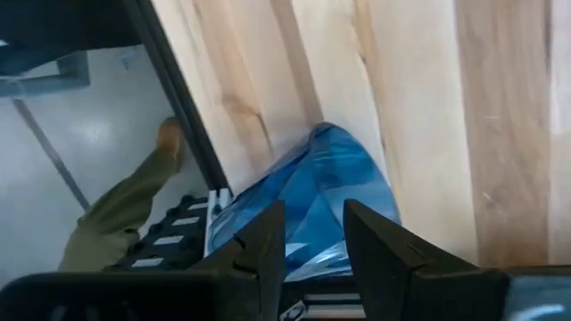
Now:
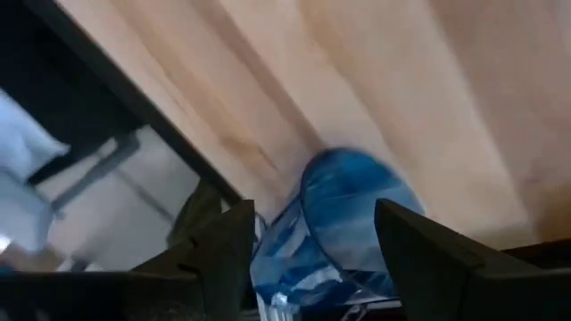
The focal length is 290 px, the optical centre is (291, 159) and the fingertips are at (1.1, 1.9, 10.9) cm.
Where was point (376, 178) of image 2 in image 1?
[363, 170]
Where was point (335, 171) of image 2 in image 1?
[323, 155]
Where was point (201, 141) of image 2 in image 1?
[200, 91]
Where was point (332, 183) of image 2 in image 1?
[317, 166]
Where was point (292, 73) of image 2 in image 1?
[321, 48]
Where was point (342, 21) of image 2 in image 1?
[383, 14]
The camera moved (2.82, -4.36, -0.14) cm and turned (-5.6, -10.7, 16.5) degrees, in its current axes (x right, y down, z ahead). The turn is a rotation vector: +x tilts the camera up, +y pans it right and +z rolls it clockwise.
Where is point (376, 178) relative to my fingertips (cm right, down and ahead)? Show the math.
Match in image 1: (363, 170)
Lens distortion: small
With the camera's turn undone = (363, 170) rotated by (5.6, 10.7, -16.5) degrees = (420, 111)
Disparity in y = 111 − 178 = -67 px
Pixels from centre = 111 − 159 = -48 px
Depth = (focal length × move down − pixels from centre × move ahead) ÷ disparity = (290 × (-4.36) − (-48) × (-0.14)) ÷ (-67) = (-1264.4 − 6.72) ÷ (-67) = -1271.12 ÷ (-67) = 19.0 cm
Right of the camera = (x − centre x) × depth ÷ focal length = (376 − 291) × 19.0 ÷ 290 = 5.6 cm
Down from the camera = (y − centre y) × depth ÷ focal length = (178 − 159) × 19.0 ÷ 290 = 1.2 cm
Offset = (right, down, depth) − fingertips = (5.6, 1.2, 19.0) − (1.1, 1.9, 10.9) = (4.5, -0.7, 8.1) cm
Is that point where the fingertips would close? no
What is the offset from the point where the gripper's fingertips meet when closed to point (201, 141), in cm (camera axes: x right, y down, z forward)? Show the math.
Match in image 1: (200, 91)
Lens distortion: small
With the camera's turn undone = (200, 91) rotated by (5.6, 10.7, -16.5) degrees = (236, 85)
Disparity in y = 85 − 141 = -56 px
Pixels from centre = 85 − 159 = -74 px
Depth = (focal length × move down − pixels from centre × move ahead) ÷ disparity = (290 × (-4.36) − (-74) × (-0.14)) ÷ (-56) = (-1264.4 − 10.36) ÷ (-56) = -1274.76 ÷ (-56) = 22.8 cm
Right of the camera = (x − centre x) × depth ÷ focal length = (201 − 291) × 22.8 ÷ 290 = -7.1 cm
Down from the camera = (y − centre y) × depth ÷ focal length = (141 − 159) × 22.8 ÷ 290 = -1.4 cm
Offset = (right, down, depth) − fingertips = (-7.1, -1.4, 22.8) − (1.1, 1.9, 10.9) = (-8.2, -3.3, 11.9) cm
Is that point where the fingertips would close? no
